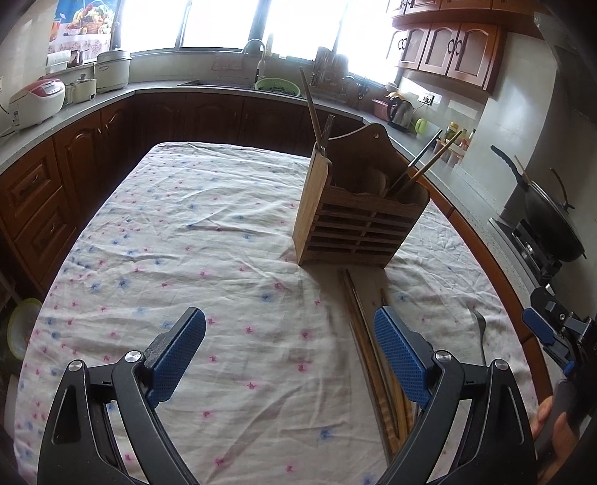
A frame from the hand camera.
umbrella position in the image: umbrella not found
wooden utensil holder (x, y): <355, 223>
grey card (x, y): no grey card visible
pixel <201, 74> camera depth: 51.9 inches
